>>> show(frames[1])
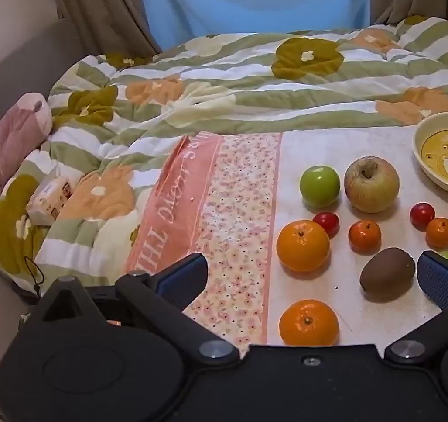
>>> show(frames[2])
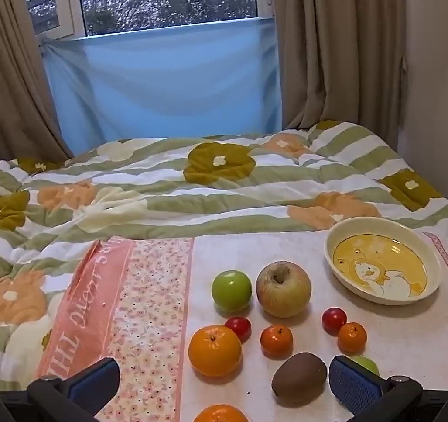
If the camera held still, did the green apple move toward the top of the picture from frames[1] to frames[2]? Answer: No
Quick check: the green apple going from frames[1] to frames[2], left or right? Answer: Left
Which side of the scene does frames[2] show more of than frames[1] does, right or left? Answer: Right
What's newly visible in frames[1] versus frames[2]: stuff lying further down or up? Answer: Down
